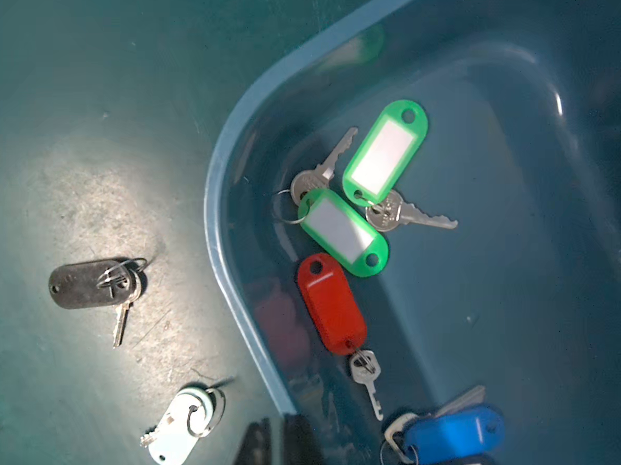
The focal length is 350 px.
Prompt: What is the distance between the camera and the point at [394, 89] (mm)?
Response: 166 mm

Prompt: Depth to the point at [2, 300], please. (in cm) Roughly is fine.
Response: 17 cm

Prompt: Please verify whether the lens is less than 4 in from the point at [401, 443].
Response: no

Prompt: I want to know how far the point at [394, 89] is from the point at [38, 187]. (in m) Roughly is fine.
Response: 0.18 m

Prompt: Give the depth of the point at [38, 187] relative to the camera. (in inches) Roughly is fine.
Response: 7 in

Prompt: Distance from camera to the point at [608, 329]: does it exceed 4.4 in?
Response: yes

